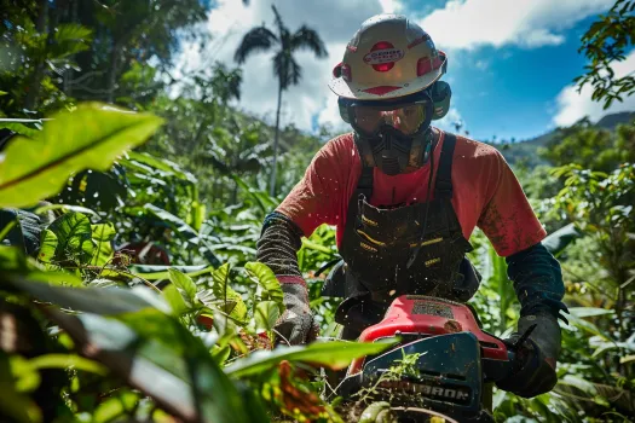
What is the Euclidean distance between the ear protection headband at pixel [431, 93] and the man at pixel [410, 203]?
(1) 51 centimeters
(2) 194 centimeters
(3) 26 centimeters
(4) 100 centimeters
3
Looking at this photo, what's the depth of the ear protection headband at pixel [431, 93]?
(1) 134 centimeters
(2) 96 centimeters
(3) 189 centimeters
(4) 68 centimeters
1
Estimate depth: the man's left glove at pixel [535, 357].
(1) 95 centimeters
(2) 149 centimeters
1
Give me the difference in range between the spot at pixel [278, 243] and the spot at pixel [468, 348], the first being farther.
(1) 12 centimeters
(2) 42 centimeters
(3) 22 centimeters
2
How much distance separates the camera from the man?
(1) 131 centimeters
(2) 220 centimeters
1
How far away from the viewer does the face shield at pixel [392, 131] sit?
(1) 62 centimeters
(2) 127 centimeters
2
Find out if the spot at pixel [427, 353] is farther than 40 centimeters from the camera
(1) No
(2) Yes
2
